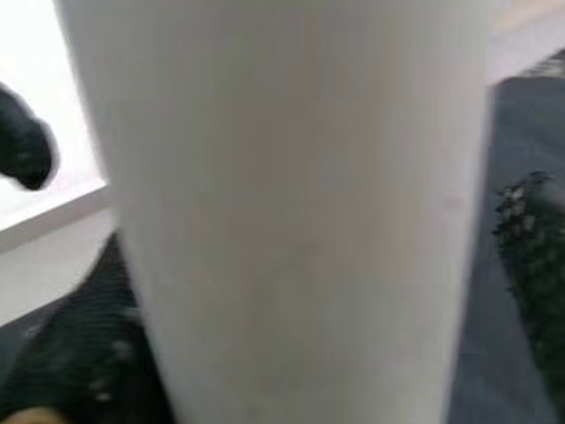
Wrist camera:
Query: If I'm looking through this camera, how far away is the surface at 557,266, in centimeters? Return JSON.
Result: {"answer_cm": 7.4}
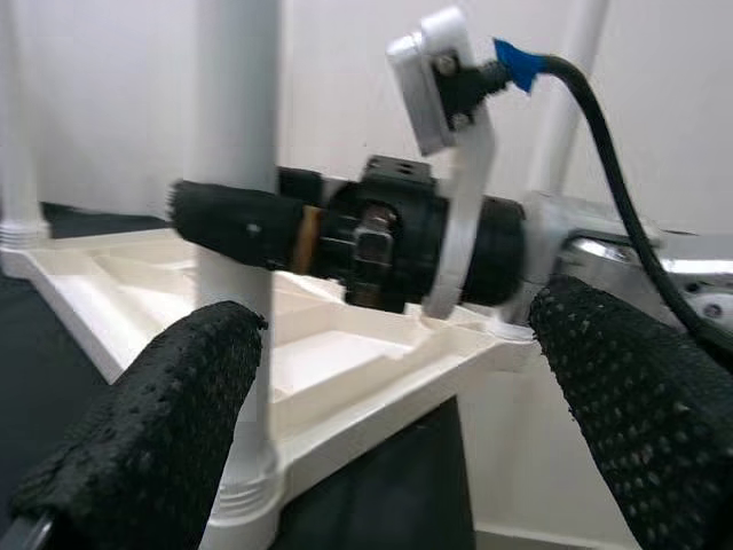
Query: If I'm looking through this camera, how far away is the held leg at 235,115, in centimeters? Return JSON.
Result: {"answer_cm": 16.9}
